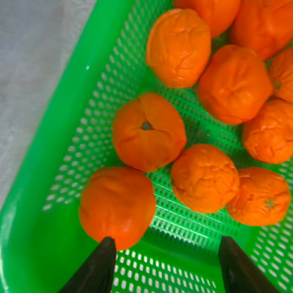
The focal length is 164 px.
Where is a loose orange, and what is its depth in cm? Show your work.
Pixel: (116, 205)
Edges: (83, 190), (151, 220)
Apparent size = sqrt((151 - 83)**2 + (220 - 190)**2) = 74 px
Actual size ~ 6.5 cm
Depth = focal length * actual size / apparent size = 164 * 6.5 / 74 = 14.4 cm
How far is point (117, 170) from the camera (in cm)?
15.0
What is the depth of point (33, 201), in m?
0.110
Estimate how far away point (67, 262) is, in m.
0.127
